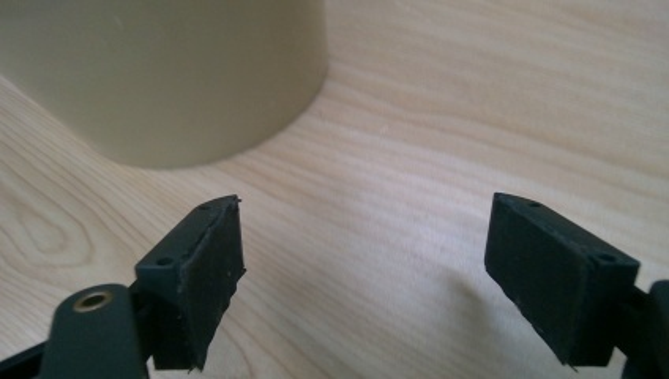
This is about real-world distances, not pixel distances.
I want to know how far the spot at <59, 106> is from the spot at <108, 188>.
3.8 cm

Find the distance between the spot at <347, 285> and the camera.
11.4 cm

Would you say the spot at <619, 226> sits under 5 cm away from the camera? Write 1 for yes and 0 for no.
0

